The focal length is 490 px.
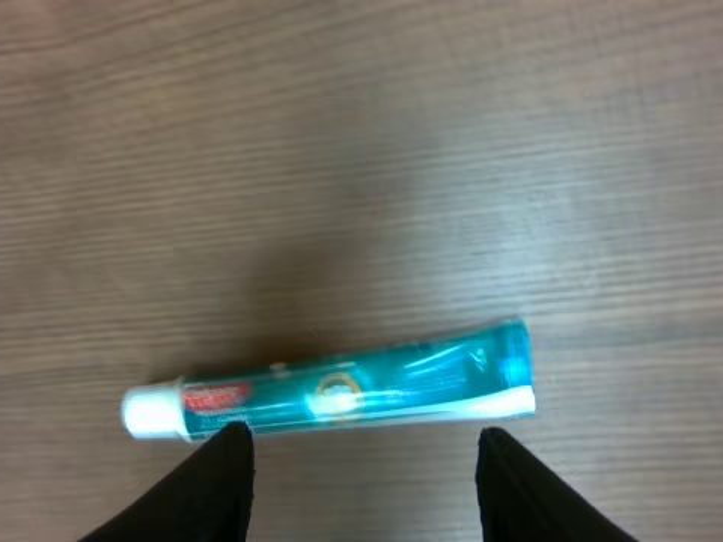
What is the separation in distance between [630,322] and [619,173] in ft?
0.19

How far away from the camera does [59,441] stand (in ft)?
0.66

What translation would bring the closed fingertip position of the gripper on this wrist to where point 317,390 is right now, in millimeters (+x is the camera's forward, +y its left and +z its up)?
(85, 17, -10)

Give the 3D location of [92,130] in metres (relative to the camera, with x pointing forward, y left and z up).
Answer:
(0.199, 0.109, 0.057)

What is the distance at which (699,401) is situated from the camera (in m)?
0.18

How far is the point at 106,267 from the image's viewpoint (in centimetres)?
19.9

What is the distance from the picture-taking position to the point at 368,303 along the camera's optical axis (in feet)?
0.63

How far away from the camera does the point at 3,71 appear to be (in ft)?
0.66

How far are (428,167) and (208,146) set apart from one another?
88 millimetres

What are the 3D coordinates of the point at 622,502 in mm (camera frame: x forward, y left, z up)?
(186, -101, -90)

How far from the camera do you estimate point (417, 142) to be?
190 mm

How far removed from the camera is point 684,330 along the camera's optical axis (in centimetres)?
18.4

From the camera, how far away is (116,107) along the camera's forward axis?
0.20 metres

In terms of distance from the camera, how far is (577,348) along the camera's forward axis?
7.35 inches

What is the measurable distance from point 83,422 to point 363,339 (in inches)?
4.73

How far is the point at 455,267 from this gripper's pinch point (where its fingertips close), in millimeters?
107

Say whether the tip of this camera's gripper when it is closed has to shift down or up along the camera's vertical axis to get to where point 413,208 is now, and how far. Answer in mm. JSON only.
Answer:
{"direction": "up", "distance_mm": 58}

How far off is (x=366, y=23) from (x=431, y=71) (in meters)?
0.03

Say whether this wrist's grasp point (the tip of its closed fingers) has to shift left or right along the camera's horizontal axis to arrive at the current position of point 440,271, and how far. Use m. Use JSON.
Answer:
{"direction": "right", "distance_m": 0.030}

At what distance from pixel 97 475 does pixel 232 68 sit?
0.570 feet

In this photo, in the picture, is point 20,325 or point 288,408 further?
point 20,325

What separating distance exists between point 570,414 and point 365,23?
0.17 metres

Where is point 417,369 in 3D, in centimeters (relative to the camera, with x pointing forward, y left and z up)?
(17.9, -2.1, -3.6)
